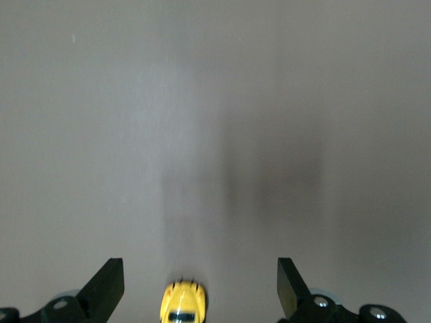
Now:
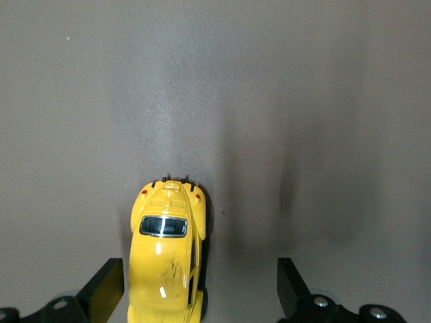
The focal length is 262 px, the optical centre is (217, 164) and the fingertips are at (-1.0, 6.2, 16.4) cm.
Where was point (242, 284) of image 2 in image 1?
out of view
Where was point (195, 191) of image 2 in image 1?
[199, 289]
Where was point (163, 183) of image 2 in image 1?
[180, 284]
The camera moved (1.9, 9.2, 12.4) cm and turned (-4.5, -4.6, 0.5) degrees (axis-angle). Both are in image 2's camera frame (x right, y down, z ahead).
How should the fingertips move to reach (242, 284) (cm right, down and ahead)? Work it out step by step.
Same point in image 1: out of view, so can't triangulate
Depth: about 16.8 cm
Right of the camera = (x - centre x) * depth / focal length = (242 - 217) * 16.8 / 262 = 1.6 cm
Down from the camera = (y - centre y) * depth / focal length = (284 - 164) * 16.8 / 262 = 7.7 cm
From the fingertips = (right, down, depth) - fingertips = (1.6, 7.7, 16.8) - (-1.0, 6.2, 16.4) = (2.6, 1.5, 0.4) cm
Would the fingertips close on that exact spot? maybe
